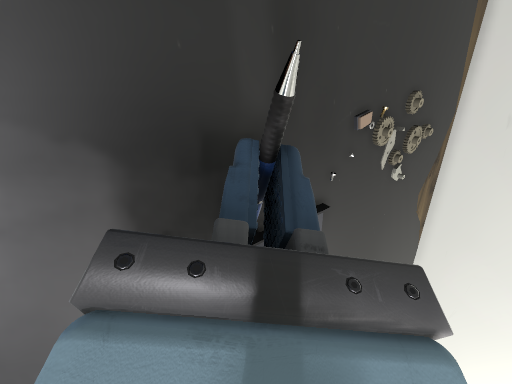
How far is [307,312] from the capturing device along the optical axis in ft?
0.19

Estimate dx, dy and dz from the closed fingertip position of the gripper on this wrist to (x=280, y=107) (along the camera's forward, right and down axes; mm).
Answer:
(-36, 6, -21)

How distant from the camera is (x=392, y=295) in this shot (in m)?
0.07

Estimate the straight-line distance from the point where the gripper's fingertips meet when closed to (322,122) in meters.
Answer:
0.09

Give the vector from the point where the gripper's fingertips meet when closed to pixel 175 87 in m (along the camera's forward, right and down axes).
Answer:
(-0.008, -0.045, -0.042)

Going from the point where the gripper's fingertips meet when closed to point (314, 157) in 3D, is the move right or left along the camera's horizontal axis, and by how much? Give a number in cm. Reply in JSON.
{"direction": "right", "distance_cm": 4.7}

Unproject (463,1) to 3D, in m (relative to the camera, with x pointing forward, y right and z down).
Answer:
(0.246, 0.216, -0.198)

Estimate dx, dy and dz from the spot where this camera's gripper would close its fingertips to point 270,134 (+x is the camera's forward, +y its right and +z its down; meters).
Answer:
(-0.026, 0.003, -0.013)

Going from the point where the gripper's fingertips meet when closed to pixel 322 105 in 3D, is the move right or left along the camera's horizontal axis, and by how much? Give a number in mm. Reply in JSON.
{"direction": "right", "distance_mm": 49}

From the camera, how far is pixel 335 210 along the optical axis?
10.00 inches

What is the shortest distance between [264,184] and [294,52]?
6.4 centimetres

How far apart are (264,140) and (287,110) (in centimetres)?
1.8

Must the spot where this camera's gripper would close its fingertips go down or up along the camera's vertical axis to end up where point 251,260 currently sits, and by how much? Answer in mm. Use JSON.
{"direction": "down", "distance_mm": 31}

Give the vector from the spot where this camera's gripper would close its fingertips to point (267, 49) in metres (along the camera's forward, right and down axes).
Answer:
(0.013, 0.004, -0.074)

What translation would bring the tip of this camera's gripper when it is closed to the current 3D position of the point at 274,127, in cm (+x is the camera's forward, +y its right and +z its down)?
(-2.9, 0.5, -1.5)

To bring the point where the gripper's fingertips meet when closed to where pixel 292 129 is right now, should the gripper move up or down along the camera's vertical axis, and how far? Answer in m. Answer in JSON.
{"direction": "up", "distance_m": 0.035}

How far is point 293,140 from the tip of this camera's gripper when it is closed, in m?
0.06

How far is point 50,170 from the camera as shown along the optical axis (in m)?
0.11

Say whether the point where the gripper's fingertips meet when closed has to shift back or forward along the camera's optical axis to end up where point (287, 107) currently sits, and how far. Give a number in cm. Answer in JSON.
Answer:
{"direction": "back", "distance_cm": 3.6}
